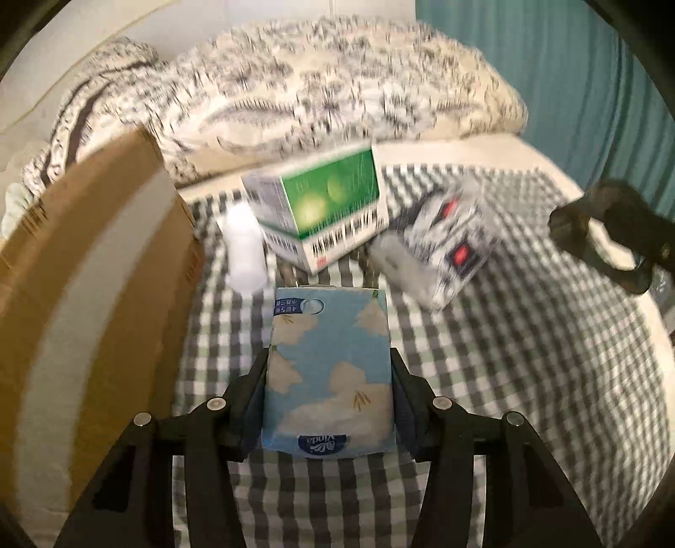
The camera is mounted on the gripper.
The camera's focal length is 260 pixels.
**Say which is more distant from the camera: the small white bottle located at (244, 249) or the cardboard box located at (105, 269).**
The small white bottle

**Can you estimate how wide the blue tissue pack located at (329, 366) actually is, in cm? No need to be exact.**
5 cm

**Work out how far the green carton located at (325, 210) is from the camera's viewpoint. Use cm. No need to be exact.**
18 cm

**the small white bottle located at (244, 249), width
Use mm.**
34 mm

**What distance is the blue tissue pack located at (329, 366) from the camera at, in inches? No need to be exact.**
4 in

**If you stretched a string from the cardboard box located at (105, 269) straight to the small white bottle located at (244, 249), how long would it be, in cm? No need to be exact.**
12 cm

